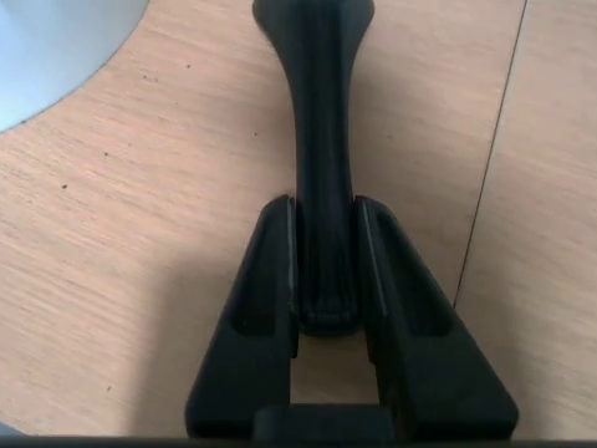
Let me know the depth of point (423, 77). 15.8 centimeters
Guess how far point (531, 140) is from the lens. 14.6 centimeters
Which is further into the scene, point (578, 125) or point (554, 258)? Point (578, 125)
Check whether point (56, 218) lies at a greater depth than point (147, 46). Nope
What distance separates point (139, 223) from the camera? 13.1 centimeters
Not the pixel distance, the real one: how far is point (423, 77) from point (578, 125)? 5.9 centimeters
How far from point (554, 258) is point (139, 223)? 13.2 centimeters
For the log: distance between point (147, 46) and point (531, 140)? 14.9 centimeters
